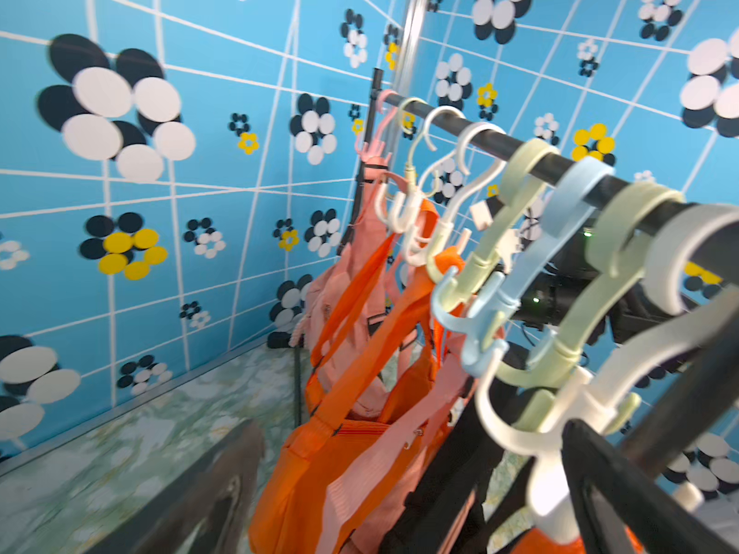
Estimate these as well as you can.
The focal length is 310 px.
Query: Need depth of the spot at pixel 594,493 from the camera. Use centimetres.
Result: 7.2
Query: Need depth of the spot at pixel 481,361 from the camera. Use centimetres.
Result: 17.6
Query: Need depth of the spot at pixel 246,333 from the camera. Use centimetres.
Result: 81.6
Query: Need depth of the spot at pixel 255,34 from the camera. Use centimetres.
Result: 50.9
Query: Need depth of the spot at pixel 447,21 from the camera. Use centimetres.
Result: 65.5
Query: Need depth of the spot at pixel 92,375 from the camera. Use centimetres.
Result: 59.5
Query: Would you say the spot at pixel 345,202 sits under 60 cm away from the camera? Return a boolean.
Result: false
